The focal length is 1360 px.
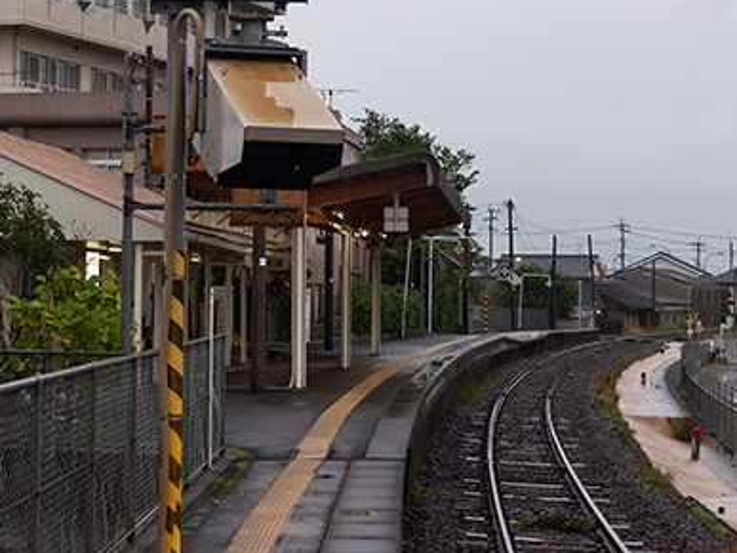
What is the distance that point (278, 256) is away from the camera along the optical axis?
3462 centimetres

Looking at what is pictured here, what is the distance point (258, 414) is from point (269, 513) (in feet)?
26.2

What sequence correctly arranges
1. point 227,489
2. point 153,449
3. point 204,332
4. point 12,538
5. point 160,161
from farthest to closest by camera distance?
point 204,332 → point 160,161 → point 227,489 → point 153,449 → point 12,538

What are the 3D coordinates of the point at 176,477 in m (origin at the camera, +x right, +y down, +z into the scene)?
(-1.49, 1.56, 10.69)

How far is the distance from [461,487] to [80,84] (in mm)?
31855

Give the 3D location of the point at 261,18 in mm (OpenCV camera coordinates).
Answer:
(-820, -1987, 10463)

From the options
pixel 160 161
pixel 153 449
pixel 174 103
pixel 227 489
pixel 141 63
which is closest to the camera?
pixel 174 103

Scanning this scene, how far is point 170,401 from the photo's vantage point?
1056 centimetres

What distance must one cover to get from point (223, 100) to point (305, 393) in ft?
54.2

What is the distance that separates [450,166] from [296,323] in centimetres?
4639

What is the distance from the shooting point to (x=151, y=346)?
89.2 ft

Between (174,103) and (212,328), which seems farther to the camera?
(212,328)

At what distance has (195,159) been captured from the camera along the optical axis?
2057cm

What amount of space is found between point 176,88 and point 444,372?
866 inches

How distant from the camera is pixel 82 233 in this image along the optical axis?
80.8ft

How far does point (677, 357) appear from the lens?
6371cm

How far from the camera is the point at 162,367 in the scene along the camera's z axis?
1105 centimetres

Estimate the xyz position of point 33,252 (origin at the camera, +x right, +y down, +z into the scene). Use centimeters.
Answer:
(-554, -40, 2272)

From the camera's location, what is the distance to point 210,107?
988 centimetres

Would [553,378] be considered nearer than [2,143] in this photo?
No

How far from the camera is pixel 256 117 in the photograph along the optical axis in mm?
9475

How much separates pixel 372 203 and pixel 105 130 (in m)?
15.8

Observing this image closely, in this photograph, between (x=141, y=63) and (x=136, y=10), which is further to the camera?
(x=136, y=10)
